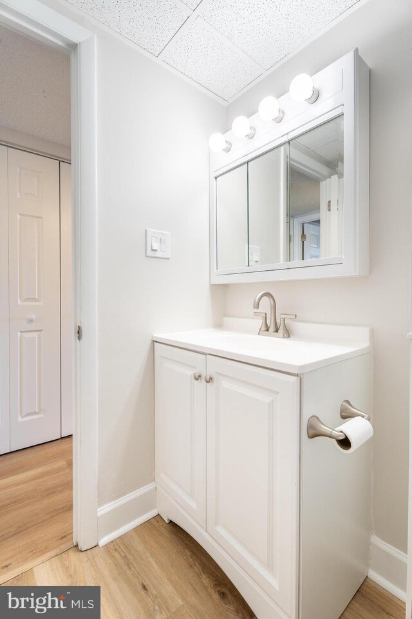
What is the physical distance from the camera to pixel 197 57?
138 centimetres

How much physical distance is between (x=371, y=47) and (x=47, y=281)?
7.17 ft

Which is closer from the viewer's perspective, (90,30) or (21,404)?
(90,30)

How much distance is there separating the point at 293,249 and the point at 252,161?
509 mm

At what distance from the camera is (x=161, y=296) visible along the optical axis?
145 centimetres

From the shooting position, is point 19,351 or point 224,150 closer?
point 224,150

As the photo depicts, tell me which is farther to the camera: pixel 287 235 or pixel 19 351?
pixel 19 351

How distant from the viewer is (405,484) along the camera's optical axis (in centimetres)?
105

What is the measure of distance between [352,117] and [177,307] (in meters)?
1.04

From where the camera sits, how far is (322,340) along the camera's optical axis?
4.09ft

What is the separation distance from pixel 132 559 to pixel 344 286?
1347 mm

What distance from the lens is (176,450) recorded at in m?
1.27

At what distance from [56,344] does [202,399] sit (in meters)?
1.55

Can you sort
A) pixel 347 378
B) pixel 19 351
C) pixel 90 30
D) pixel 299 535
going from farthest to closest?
pixel 19 351, pixel 90 30, pixel 347 378, pixel 299 535

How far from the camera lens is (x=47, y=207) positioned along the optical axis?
216 centimetres

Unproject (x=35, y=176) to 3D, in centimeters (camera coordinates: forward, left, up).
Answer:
(210, 119, 93)

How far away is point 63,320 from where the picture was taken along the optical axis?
225 centimetres

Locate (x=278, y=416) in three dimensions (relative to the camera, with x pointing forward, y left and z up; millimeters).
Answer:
(843, -203, -299)

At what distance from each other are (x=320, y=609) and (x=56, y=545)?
102 centimetres

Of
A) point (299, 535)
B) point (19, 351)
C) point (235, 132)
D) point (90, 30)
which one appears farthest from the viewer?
point (19, 351)

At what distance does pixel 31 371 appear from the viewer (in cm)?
210

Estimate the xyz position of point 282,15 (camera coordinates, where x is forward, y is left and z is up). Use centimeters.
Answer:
(117, -30, 114)

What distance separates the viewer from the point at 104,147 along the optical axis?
1.25m
